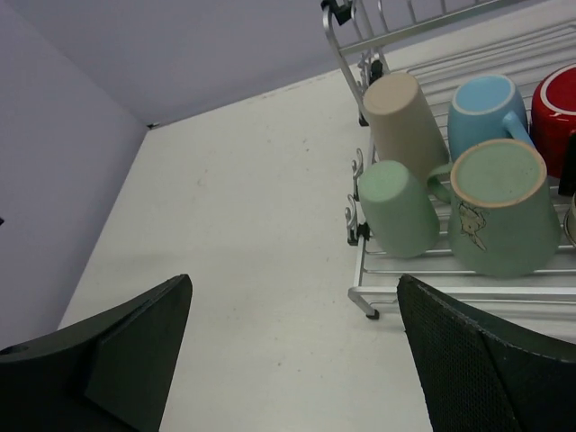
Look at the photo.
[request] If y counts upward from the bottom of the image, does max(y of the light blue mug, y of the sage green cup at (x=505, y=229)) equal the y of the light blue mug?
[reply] yes
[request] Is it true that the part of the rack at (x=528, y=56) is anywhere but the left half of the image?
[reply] yes
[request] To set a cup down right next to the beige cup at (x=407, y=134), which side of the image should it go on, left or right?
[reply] right
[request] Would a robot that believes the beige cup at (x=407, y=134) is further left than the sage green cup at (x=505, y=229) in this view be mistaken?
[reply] no
